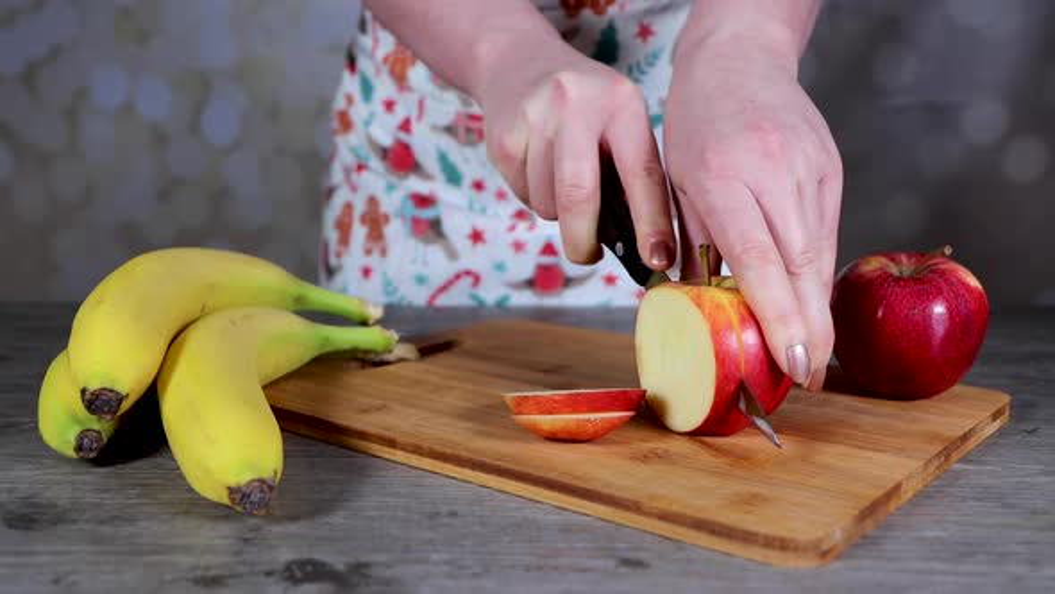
Operator: Planning a pinch grasp on the yellow banana at column 172, row 305: how wide is it? (in mm) Roughly is fine.
Robot: That'd be about 41 mm.
Operator: teleop here, will the bunch of bananas at column 199, row 362 fit between the pads at 300 mm open?
Robot: Yes
Operator: I'm about to grab the kitchen knife at column 621, row 228. How wide is it? (in mm) Roughly is fine.
Robot: Roughly 20 mm.
Operator: The kitchen knife at column 621, row 228 is how far from the camera? (in mm) Roughly is fine.
Robot: The depth is 970 mm.
Operator: Along the viewing direction, how far away is the yellow banana at column 172, row 305? (in mm) Roughly is fine.
Robot: 888 mm, roughly.
